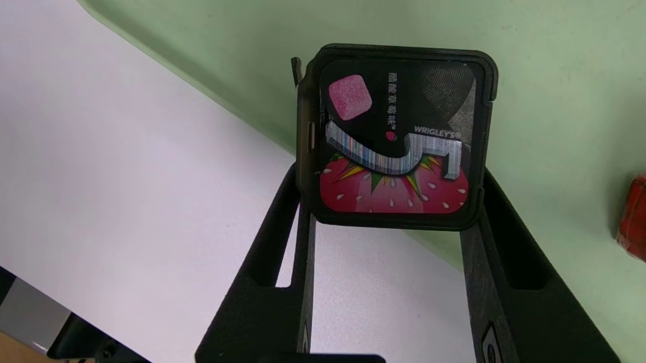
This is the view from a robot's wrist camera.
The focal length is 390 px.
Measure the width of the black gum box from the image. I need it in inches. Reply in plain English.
1.8 inches, roughly.
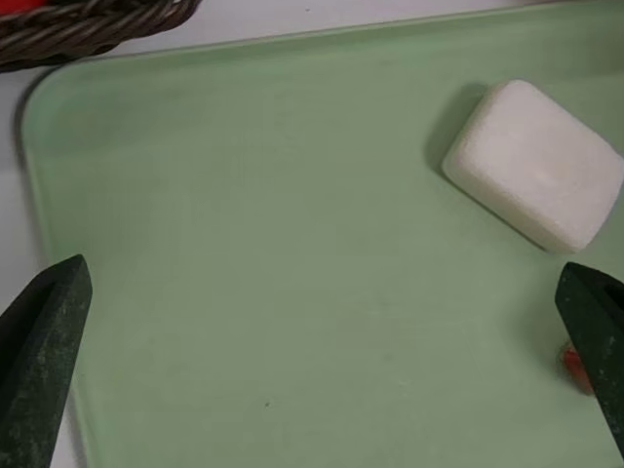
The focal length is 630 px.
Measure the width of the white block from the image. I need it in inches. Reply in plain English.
3.5 inches, roughly.
